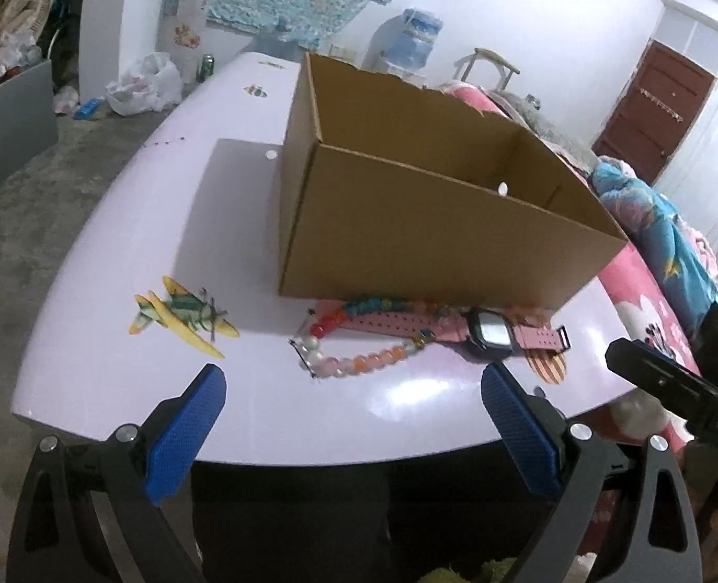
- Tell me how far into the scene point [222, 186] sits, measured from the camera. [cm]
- 25.9 centimeters.
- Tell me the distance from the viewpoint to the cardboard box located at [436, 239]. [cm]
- 18.5 centimeters.
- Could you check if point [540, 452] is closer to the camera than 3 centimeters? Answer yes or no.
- No.
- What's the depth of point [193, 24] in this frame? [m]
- 1.144 meters.
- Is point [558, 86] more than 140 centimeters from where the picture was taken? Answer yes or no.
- Yes.
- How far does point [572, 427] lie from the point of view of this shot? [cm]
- 6.4 centimeters.
